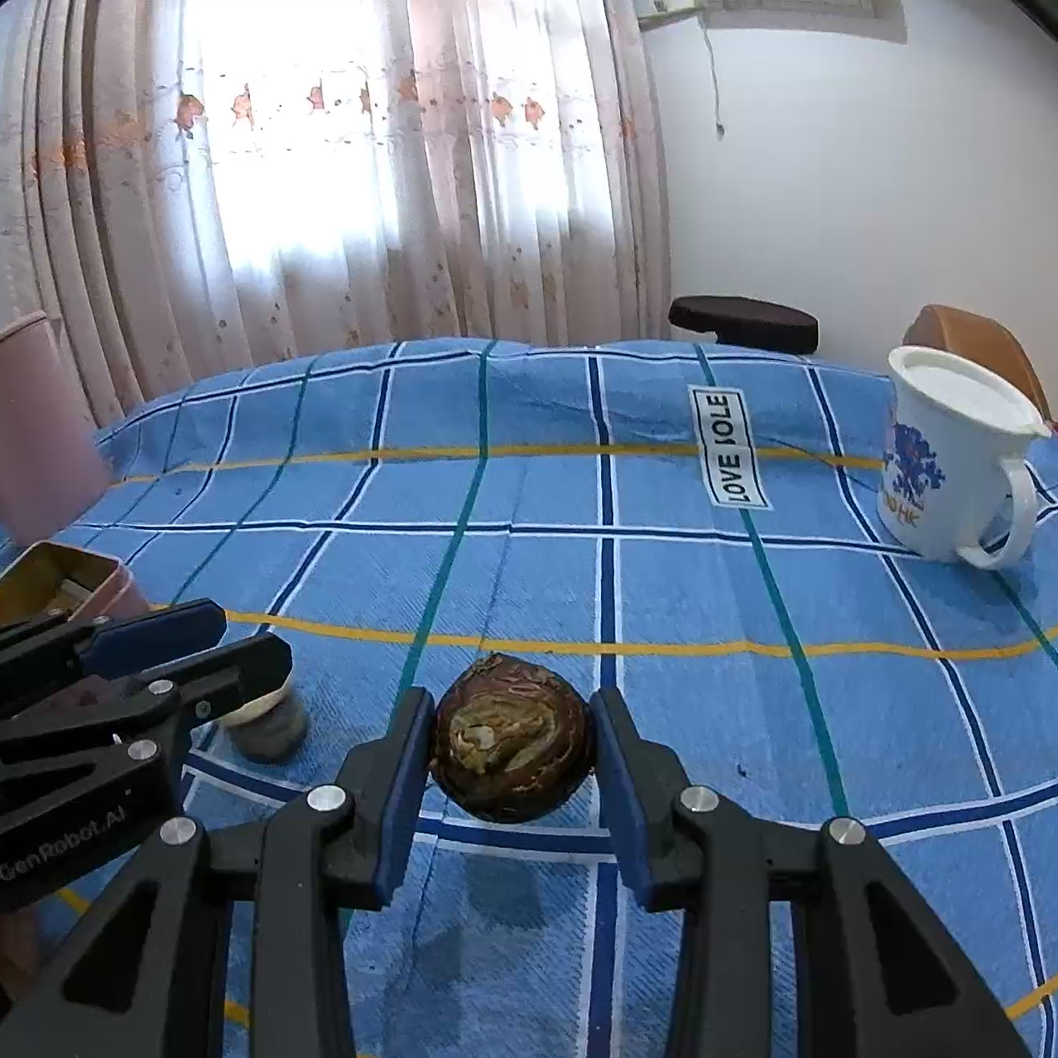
<question>how wide would u say the brown fruit is
(in millimetres)</question>
<answer>Looks like 36 millimetres.</answer>
